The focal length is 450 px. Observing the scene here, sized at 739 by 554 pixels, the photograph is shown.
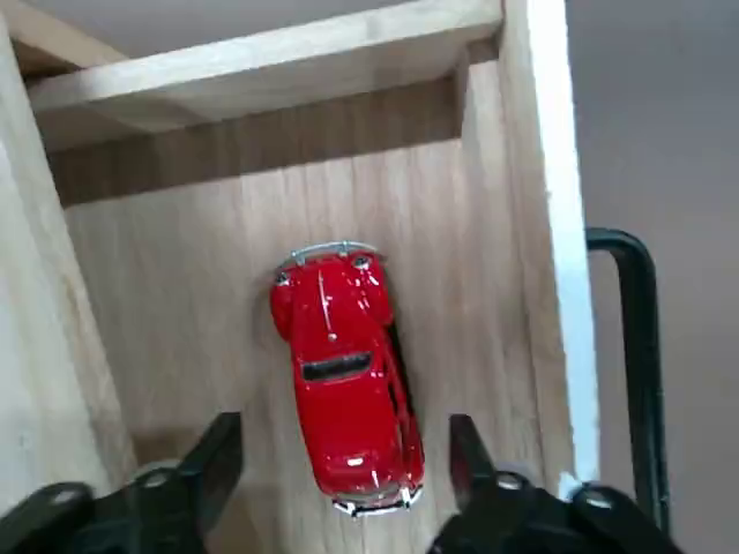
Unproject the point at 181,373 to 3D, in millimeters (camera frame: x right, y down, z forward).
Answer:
(-87, 41, 204)

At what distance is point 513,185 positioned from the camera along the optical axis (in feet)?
0.46

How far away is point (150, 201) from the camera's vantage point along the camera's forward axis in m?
0.19

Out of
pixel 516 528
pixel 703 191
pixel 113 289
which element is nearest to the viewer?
pixel 516 528

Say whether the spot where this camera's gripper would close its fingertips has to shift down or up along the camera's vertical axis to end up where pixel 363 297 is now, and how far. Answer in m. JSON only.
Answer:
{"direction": "up", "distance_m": 0.045}

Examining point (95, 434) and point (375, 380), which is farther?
point (375, 380)

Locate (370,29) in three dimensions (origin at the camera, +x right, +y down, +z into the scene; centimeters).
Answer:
(0.0, -7.3, 12.9)

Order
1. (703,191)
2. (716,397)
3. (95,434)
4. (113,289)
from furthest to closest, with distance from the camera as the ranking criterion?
(716,397), (703,191), (113,289), (95,434)

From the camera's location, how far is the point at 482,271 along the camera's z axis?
0.18 m

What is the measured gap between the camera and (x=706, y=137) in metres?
0.28

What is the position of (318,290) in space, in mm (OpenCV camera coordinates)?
(-21, 3, 175)

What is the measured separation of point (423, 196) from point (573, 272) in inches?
3.15

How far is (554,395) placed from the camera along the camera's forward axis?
0.13 meters

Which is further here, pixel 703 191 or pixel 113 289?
pixel 703 191

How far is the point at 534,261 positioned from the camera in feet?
0.44

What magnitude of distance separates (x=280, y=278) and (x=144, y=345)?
0.245ft

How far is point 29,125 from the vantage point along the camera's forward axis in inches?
4.44

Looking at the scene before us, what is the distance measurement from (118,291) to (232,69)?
11.9 cm

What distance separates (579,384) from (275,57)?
5.04 inches

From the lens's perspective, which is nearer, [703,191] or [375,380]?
[375,380]

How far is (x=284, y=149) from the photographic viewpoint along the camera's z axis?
0.603ft

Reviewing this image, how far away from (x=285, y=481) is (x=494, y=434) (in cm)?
9.9

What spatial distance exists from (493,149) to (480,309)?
70 millimetres

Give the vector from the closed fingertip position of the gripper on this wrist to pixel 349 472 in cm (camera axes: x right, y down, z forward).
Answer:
(0.0, 2.3, 1.8)

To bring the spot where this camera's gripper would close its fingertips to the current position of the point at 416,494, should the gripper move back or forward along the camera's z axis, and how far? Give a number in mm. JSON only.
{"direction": "forward", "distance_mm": 36}

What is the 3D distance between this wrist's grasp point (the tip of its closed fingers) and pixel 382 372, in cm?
2.7

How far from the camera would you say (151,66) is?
13.3 centimetres
